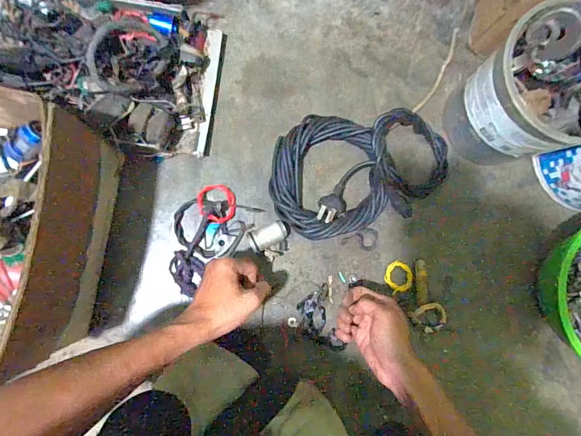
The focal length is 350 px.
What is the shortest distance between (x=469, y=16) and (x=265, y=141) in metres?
0.38

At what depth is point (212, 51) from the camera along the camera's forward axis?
1.666ft

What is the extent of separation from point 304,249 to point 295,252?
0.01m

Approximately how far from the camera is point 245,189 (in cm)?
52.1

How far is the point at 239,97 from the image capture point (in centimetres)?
52.3

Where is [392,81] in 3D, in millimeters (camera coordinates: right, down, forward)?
(161, -216, 548)

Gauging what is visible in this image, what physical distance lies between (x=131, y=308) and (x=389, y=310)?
0.36 meters

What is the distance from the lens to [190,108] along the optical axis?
19.25 inches

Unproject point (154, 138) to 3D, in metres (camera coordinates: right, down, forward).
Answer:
(-0.180, -0.105, 0.457)

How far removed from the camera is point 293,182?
0.50 meters

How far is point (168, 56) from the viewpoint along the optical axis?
0.47 meters

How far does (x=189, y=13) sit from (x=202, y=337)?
439 mm

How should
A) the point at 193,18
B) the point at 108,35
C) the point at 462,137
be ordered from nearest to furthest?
the point at 108,35 < the point at 193,18 < the point at 462,137

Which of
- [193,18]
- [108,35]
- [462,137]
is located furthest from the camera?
[462,137]

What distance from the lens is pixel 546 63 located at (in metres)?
0.41

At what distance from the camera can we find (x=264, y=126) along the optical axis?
0.53 metres

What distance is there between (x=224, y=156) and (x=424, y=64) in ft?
1.14

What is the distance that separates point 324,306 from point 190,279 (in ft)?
0.66

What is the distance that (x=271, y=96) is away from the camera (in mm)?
532

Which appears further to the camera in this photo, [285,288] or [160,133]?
[285,288]

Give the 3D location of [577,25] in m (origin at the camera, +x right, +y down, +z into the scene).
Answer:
(0.321, -0.215, 0.387)

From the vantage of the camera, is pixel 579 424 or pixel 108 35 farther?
pixel 579 424

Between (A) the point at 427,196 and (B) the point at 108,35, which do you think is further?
(A) the point at 427,196
